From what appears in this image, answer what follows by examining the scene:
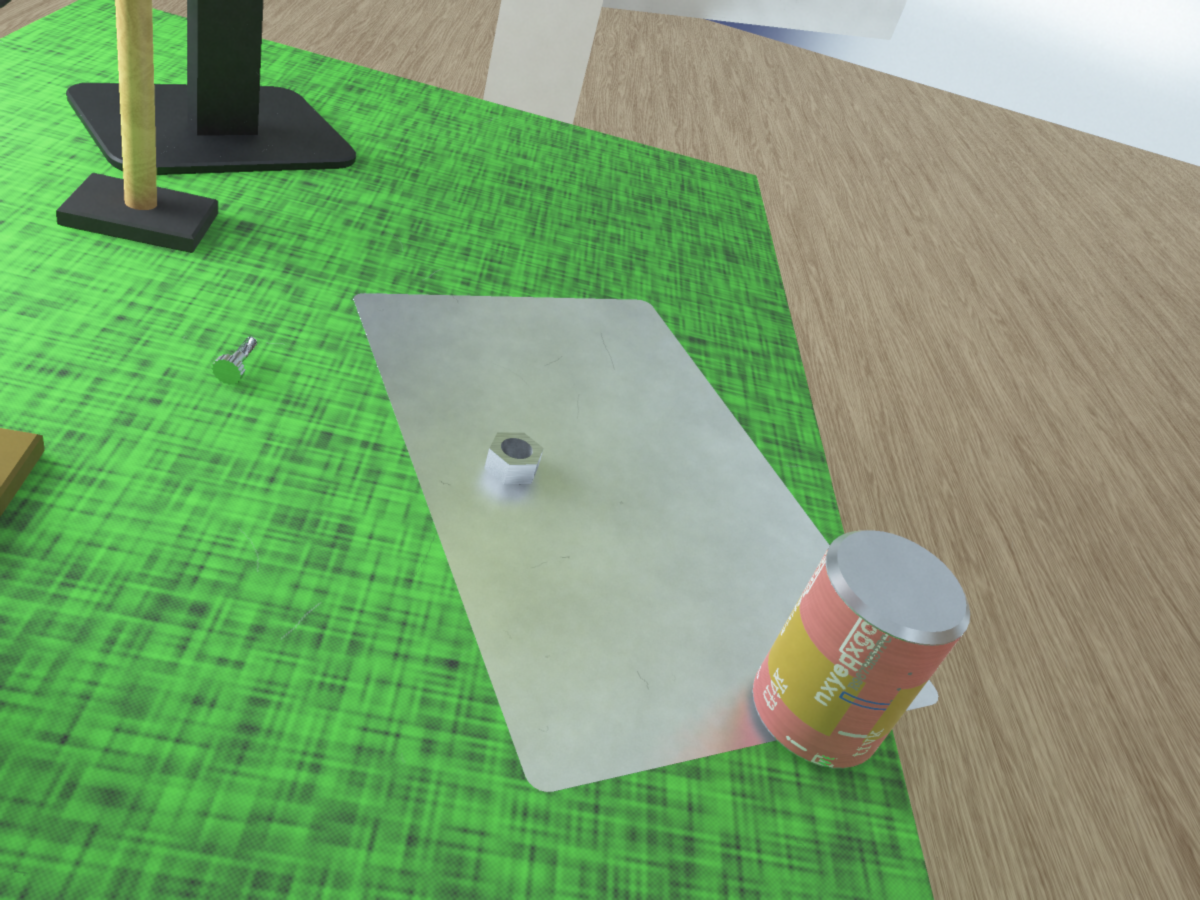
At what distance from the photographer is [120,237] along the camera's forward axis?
0.71 meters

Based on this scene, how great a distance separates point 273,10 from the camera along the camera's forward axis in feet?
10.31

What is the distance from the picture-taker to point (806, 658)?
472mm

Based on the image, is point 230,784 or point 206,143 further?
point 206,143

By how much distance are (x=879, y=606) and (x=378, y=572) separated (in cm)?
26.6

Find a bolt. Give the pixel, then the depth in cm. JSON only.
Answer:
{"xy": [233, 364], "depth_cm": 60.5}

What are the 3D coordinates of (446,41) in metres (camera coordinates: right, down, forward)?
(-0.543, -1.444, 3.363)

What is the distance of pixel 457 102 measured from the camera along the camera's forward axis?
1.11 meters

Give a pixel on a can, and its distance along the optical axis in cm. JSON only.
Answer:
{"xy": [858, 647], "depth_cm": 44.7}

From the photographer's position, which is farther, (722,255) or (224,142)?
(722,255)

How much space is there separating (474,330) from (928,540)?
131.3 cm

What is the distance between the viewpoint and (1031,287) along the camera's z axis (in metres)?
2.99

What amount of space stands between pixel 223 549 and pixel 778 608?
0.32 meters

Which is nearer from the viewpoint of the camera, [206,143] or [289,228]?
[289,228]

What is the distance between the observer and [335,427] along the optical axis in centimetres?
61.0

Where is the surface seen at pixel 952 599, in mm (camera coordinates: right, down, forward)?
(170, 72, 460)

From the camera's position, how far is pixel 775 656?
0.50m

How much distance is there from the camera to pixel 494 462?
607mm

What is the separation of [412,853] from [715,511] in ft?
1.03
